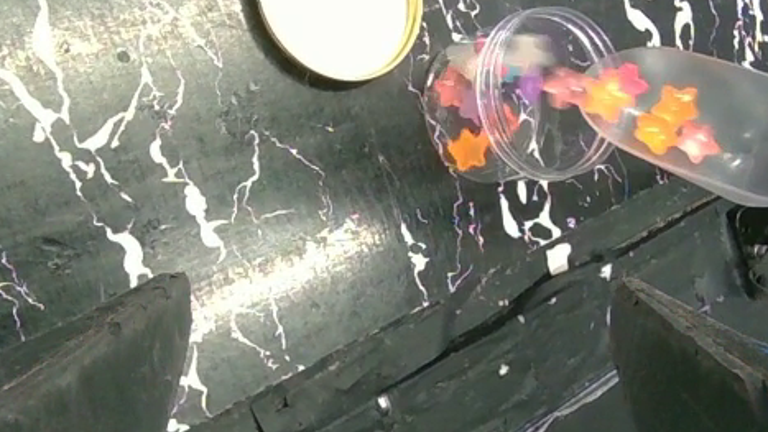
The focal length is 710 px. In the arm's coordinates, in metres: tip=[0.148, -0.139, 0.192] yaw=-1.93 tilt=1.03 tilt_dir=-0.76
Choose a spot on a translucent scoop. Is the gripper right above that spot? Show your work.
Translucent scoop: pixel (724, 124)
Going straight down, the gripper lands at: (169, 257)
Offset right in the picture ≈ 0.213 m
Offset up in the picture ≈ 0.060 m
Picture right, in the arm's axes = (cos(yaw), sin(yaw)) = (cos(-1.93), sin(-1.93)) = (-0.352, -0.936)
Picture up, in the arm's axes = (-sin(yaw), cos(yaw)) = (0.936, -0.352)
Move = offset right * picture right + offset up * picture up = 0.213 * (-0.352, -0.936) + 0.060 * (0.936, -0.352) = (-0.019, -0.220) m
Target = tip + move = (0.148, -0.139) + (-0.019, -0.220) = (0.129, -0.359) m
Distance to move = sqrt((-0.019)^2 + (-0.220)^2) = 0.221 m
Lined up (within 0.02 m)? 0.221 >= 0.02, so no
